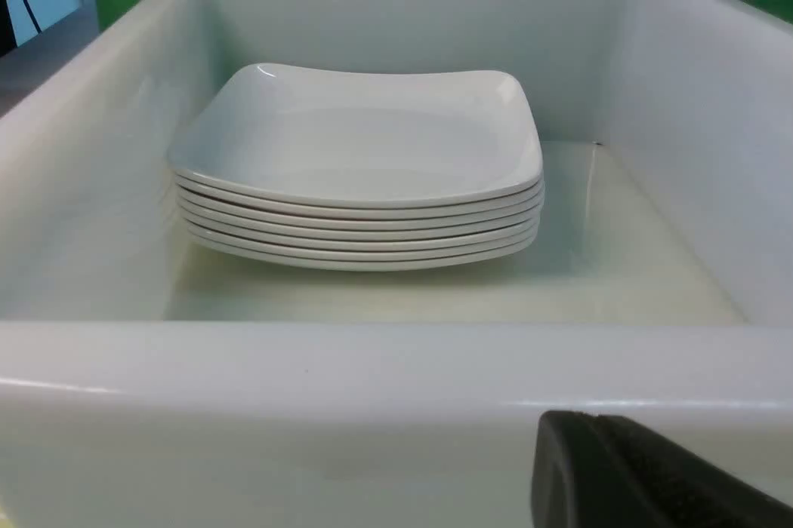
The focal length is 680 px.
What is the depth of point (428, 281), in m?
0.421
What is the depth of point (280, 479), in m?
0.178
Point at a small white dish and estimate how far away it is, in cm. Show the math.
Position in the image: (310, 136)
Edges: (186, 132), (538, 143)
Apparent size = sqrt((538 - 186)**2 + (143 - 132)**2) = 352 px
Physical size ~ 22.5 cm
Distance = focal length * physical size / apparent size = 680 * 22.5 / 352 = 43.5 cm
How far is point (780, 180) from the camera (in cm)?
36.9
